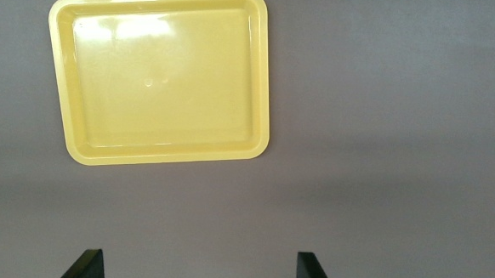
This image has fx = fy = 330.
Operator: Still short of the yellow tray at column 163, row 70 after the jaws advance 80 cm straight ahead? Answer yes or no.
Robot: no
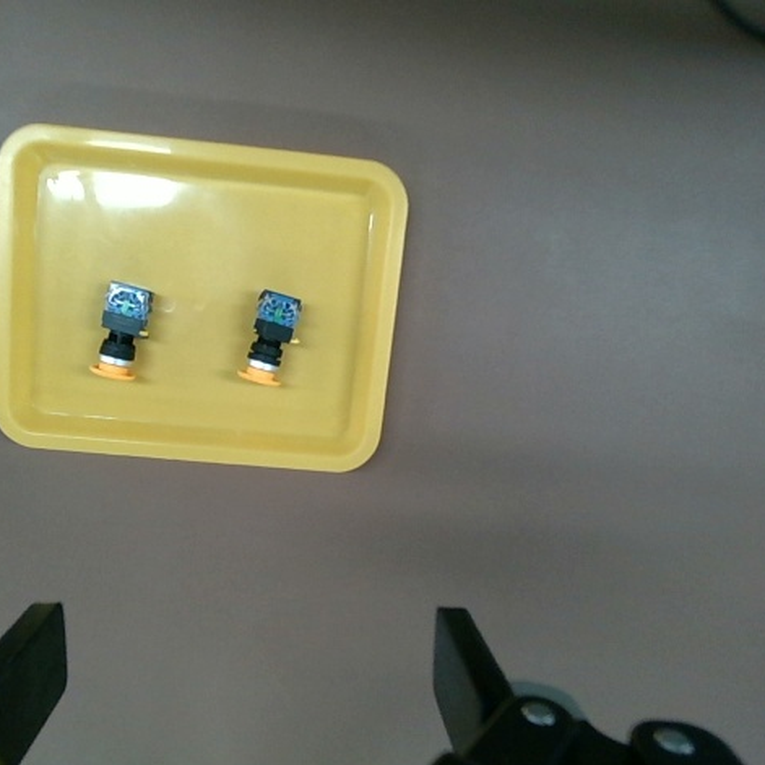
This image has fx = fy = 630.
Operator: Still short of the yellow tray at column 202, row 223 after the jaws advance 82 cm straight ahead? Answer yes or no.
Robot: no
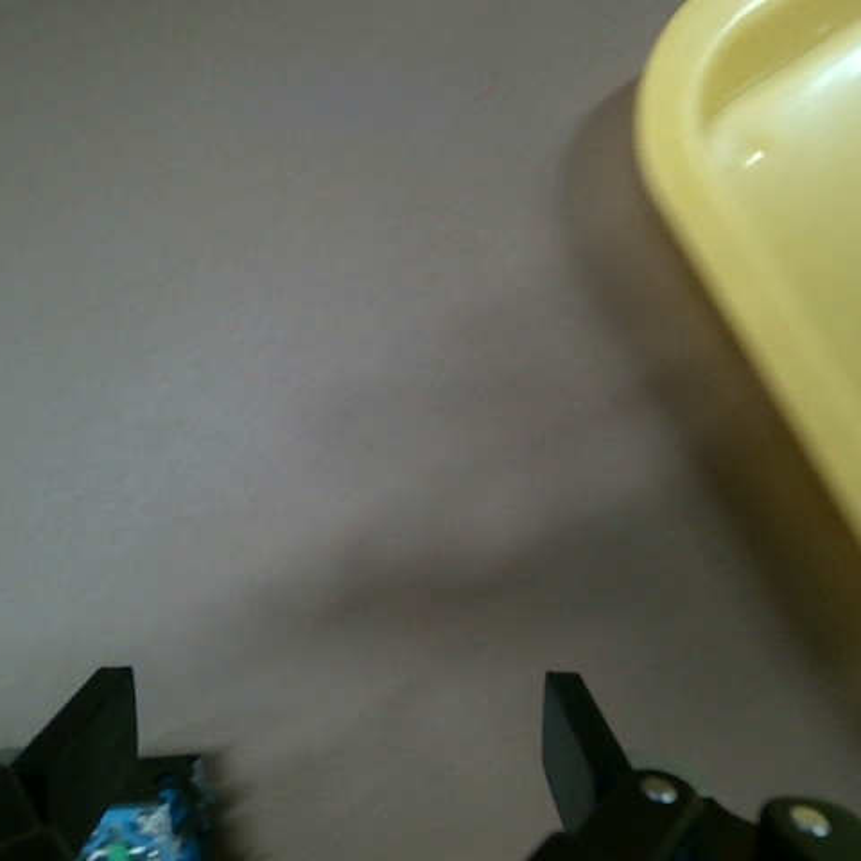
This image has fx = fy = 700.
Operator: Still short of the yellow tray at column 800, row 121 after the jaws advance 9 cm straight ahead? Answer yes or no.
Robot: no
